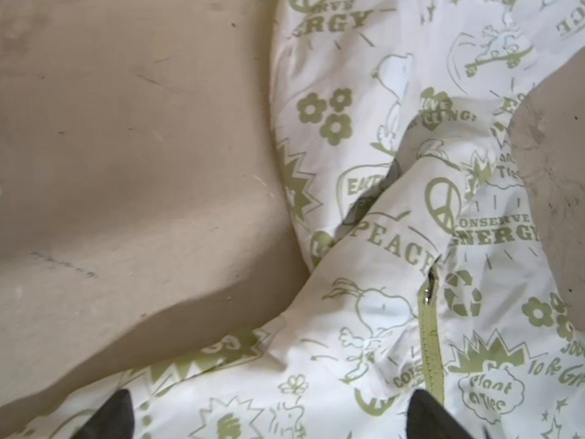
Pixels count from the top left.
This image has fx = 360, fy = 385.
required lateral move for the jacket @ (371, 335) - right
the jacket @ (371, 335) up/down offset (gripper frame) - down: 3.8 centimetres
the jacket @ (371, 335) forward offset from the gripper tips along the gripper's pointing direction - 6.3 centimetres
